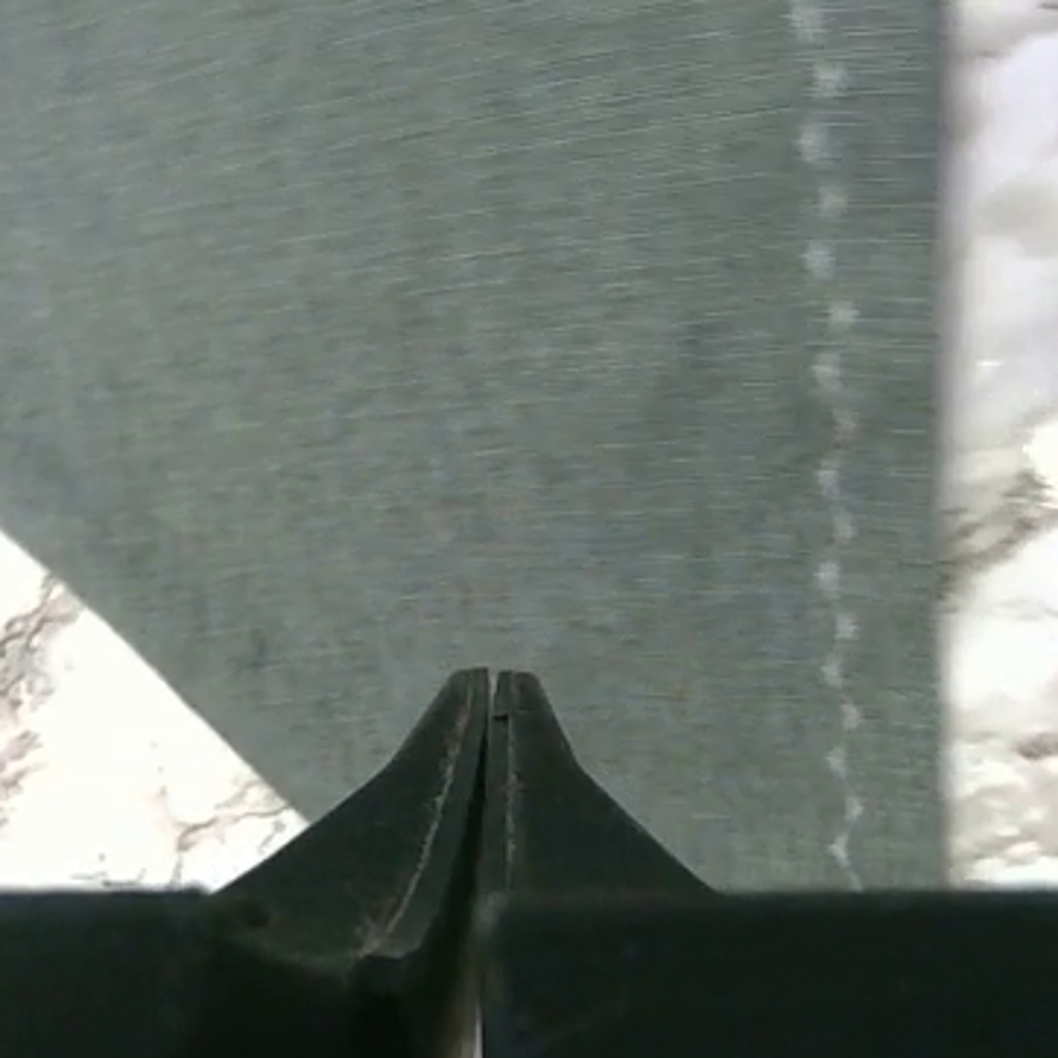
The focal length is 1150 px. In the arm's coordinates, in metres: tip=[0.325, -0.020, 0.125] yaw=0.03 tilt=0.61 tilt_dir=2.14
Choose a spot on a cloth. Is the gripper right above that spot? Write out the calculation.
Cloth: pixel (393, 249)
Spot straight below the gripper: (680, 469)
Gap right in the picture: about -0.064 m
Gap up in the picture: about 0.044 m
Picture right, in the arm's axes = (cos(yaw), sin(yaw)) = (cos(0.03), sin(0.03)) = (1.000, 0.030)
Picture up, in the arm's axes = (-sin(yaw), cos(yaw)) = (-0.030, 1.000)
Move = gap right * picture right + gap up * picture up = -0.064 * (1.000, 0.030) + 0.044 * (-0.030, 1.000) = (-0.065, 0.042) m
New position = tip + move = (0.325, -0.020) + (-0.065, 0.042) = (0.260, 0.022) m
Distance to move = sqrt((-0.065)^2 + 0.042^2) = 0.077 m
Lined up (within 0.02 m)? 0.077 >= 0.02, so no
